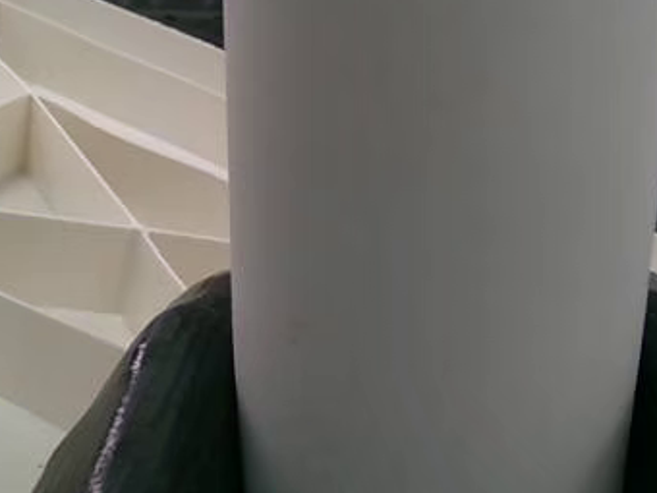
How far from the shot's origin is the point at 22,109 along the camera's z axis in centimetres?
31.0

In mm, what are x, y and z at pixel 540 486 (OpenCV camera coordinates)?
(17, 19, 63)

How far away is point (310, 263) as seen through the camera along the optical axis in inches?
2.38

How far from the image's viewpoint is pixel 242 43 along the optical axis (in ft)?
0.206

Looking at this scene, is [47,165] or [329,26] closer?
[329,26]

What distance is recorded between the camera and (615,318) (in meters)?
0.063

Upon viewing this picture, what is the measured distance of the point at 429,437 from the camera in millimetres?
61

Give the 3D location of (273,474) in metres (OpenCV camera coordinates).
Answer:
(-0.005, 0.019, 0.068)

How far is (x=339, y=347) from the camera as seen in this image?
0.061m

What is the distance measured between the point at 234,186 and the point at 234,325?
13mm

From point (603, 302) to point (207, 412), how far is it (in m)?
0.033

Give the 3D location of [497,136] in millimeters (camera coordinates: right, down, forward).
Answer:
(12, -8, 55)

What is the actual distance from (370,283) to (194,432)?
1.9 cm

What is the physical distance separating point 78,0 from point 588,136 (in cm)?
35.4

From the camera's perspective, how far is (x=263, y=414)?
67mm

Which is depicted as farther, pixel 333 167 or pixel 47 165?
pixel 47 165

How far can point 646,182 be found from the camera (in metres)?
0.063

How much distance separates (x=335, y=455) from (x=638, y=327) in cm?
2.8

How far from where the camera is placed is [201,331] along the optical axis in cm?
7.1

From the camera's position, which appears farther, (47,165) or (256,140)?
(47,165)
